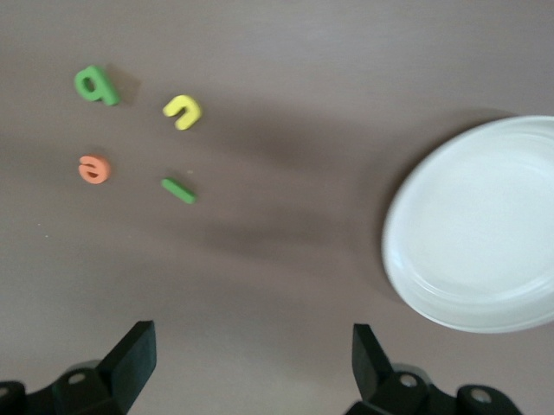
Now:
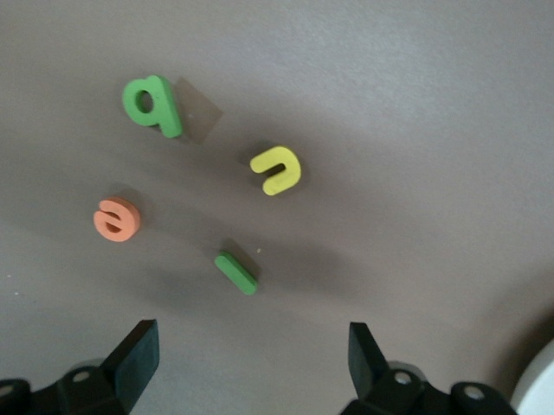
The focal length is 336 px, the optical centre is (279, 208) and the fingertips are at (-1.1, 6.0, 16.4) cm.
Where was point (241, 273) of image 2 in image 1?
[182, 189]
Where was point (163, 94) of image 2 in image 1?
[100, 77]
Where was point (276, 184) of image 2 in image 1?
[185, 121]
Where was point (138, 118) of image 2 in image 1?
[88, 96]
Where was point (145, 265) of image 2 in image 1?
[121, 197]
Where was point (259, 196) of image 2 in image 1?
[178, 133]
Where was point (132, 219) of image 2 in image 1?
[102, 166]
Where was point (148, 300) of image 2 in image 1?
[130, 222]
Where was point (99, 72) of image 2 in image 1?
[57, 71]
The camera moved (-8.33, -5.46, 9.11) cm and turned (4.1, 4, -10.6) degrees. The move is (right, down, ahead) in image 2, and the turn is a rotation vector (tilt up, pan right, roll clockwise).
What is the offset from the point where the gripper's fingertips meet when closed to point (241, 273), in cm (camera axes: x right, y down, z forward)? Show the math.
In image 1: (182, 189)
Lens distortion: small
With the camera's turn undone = (182, 189) rotated by (-4.1, -4, 10.6) degrees = (160, 193)
Disparity in x = 160 − 241 = -81 px
Pixels from centre = 160 − 279 = -119 px
Depth = (focal length × move right − pixels from centre × move ahead) / disparity = (336 × (-8.33) − (-119) × 9.11) / (-81) = (-2798.88 − (-1084.09)) / (-81) = -1714.79 / (-81) = 21.2 cm
Right of the camera = (x − centre x) × depth / focal length = (241 − 279) × 21.2 / 336 = -2.4 cm
Down from the camera = (y − centre y) × depth / focal length = (273 − 208) × 21.2 / 336 = 4.1 cm
From the fingertips = (right, down, depth) − fingertips = (-2.4, 4.1, 21.2) − (-1.1, 6.0, 16.4) = (-1.3, -1.9, 4.8) cm
Between the fingers? no
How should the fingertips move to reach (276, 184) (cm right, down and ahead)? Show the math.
In image 1: (185, 121)
Lens distortion: small
With the camera's turn undone = (185, 121) rotated by (-4.1, -4, 10.6) degrees = (177, 127)
Disparity in x = 177 − 276 = -99 px
Pixels from centre = 177 − 279 = -102 px
Depth = (focal length × move right − pixels from centre × move ahead) / disparity = (336 × (-8.33) − (-102) × 9.11) / (-99) = (-2798.88 − (-929.22)) / (-99) = -1869.66 / (-99) = 18.9 cm
Right of the camera = (x − centre x) × depth / focal length = (276 − 279) × 18.9 / 336 = -0.2 cm
Down from the camera = (y − centre y) × depth / focal length = (184 − 208) × 18.9 / 336 = -1.3 cm
From the fingertips = (right, down, depth) − fingertips = (-0.2, -1.3, 18.9) − (-1.1, 6.0, 16.4) = (0.9, -7.3, 2.5) cm
Between the fingers? no
